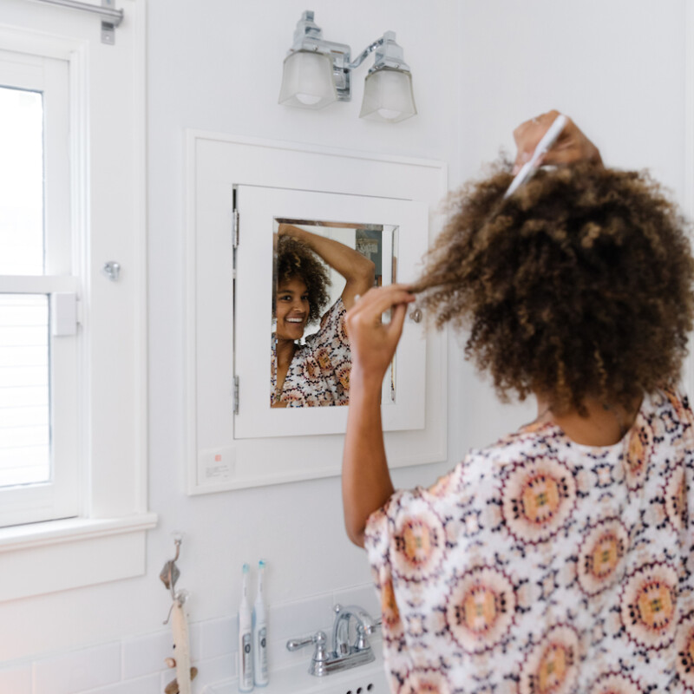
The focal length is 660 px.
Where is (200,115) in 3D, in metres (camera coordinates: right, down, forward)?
(-0.30, -0.48, 1.36)

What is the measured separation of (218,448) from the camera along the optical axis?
4.58 ft

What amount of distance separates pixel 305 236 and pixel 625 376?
0.92 m

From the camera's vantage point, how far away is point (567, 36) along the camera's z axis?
1.38 metres

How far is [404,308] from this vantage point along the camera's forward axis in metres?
0.83

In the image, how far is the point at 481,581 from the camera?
69 cm

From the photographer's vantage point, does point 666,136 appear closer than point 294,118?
Yes

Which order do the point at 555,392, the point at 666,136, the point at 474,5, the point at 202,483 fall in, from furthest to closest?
1. the point at 474,5
2. the point at 202,483
3. the point at 666,136
4. the point at 555,392

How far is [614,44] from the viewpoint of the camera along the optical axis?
1.27m

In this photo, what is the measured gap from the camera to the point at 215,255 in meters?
1.38

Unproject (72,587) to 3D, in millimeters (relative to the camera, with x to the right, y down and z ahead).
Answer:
(-526, 462, 1263)

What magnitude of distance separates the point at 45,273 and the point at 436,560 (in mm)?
964

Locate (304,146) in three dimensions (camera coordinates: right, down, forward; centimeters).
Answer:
(-10, -45, 146)

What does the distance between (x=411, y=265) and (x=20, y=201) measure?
86 centimetres

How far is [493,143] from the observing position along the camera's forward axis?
1.59 meters

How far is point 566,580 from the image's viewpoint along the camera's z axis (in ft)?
2.28

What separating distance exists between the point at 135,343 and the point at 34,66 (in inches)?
22.0

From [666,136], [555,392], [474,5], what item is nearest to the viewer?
[555,392]

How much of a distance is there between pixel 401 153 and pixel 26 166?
83 cm

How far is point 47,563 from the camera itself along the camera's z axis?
1234mm

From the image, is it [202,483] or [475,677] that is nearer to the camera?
[475,677]

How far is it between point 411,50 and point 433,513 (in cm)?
127

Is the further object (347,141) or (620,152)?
(347,141)
